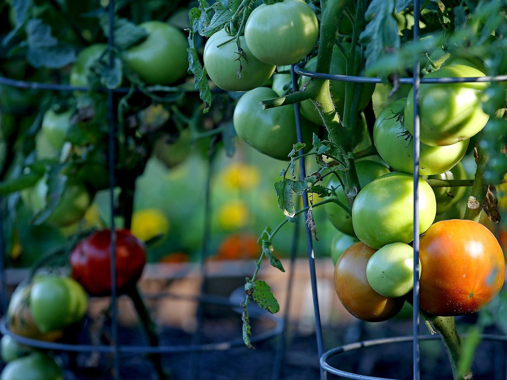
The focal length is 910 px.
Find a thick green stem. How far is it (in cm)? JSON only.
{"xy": [451, 344], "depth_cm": 84.0}
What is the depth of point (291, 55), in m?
0.776
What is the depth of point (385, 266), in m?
0.756
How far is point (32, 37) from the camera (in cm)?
117.5
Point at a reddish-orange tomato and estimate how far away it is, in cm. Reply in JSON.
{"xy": [459, 268], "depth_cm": 76.5}
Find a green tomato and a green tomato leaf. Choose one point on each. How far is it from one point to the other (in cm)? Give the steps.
Green tomato: at (404, 146), depth ≈ 78.6 cm
Green tomato leaf: at (199, 72), depth ≈ 82.6 cm
Gap across the image ≈ 19.4 cm
Depth gap = 82.6 − 78.6 = 4.0 cm
Straight-line distance = √(gap across the image² + depth gap²) = √(19.4² + 4.0²) = 19.8 cm
